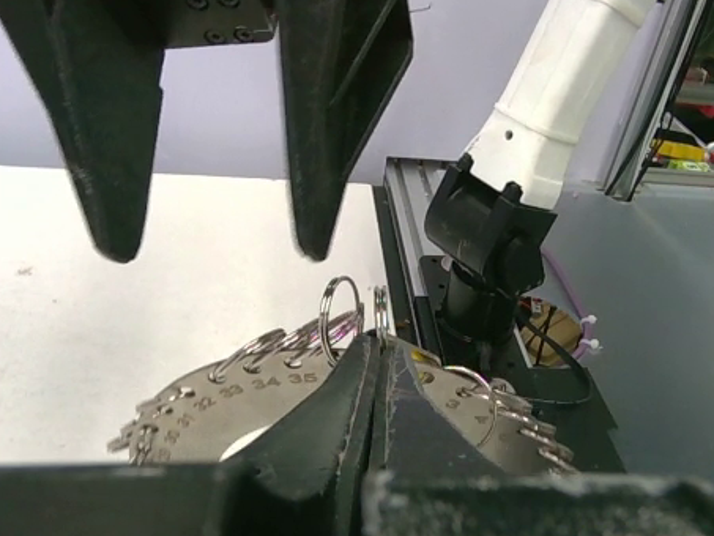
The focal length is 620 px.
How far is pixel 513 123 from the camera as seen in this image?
1.382ft

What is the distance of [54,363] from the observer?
473 mm

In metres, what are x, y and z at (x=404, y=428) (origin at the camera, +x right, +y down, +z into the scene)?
(0.007, 0.023, 0.090)

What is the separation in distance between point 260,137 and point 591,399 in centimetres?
47.3

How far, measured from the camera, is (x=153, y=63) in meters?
0.193

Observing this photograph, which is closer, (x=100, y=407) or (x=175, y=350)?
(x=100, y=407)

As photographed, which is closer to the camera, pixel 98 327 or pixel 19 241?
pixel 98 327

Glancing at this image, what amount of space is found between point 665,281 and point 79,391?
55.7 centimetres

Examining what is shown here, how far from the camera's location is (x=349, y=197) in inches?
27.89

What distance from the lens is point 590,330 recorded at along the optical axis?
54.4cm

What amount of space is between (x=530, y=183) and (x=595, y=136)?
1.286ft

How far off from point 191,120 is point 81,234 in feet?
0.638

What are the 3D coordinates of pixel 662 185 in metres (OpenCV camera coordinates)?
(0.412, -0.112, 0.806)

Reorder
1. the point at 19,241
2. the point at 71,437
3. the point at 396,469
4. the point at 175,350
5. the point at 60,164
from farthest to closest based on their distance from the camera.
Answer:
the point at 60,164, the point at 19,241, the point at 175,350, the point at 71,437, the point at 396,469

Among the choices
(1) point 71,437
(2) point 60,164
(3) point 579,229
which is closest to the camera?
(1) point 71,437

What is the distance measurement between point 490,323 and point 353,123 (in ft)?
1.131

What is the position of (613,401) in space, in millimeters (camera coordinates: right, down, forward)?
(208, 108, 486)

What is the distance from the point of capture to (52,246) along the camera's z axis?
586mm

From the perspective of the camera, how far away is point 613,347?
21.23 inches

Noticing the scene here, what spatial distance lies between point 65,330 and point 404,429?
47.5cm

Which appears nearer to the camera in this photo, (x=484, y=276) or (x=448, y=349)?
(x=484, y=276)

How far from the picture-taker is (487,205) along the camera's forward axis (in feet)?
1.420

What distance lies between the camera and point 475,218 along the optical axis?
438 mm
